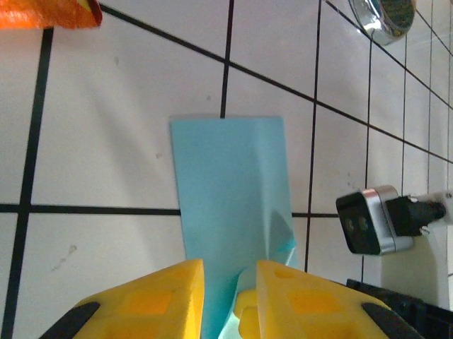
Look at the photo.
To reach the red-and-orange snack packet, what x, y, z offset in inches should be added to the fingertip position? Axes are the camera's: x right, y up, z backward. (-2.5, 3.9, -0.8)
